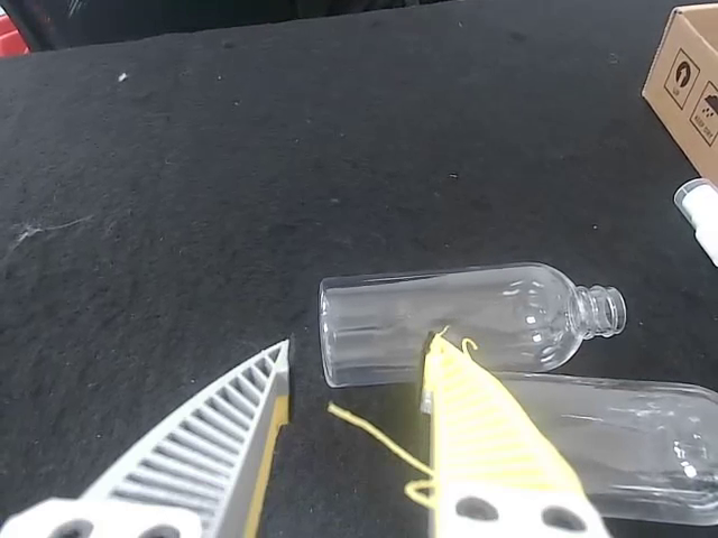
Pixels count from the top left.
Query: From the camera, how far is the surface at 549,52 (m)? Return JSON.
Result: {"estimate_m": 0.348}
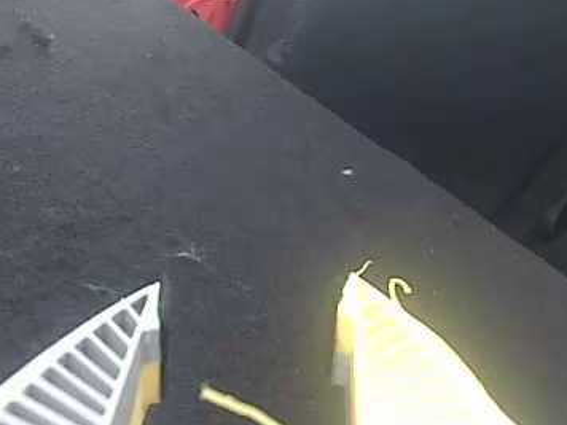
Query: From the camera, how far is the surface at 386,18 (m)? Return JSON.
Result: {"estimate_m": 0.622}
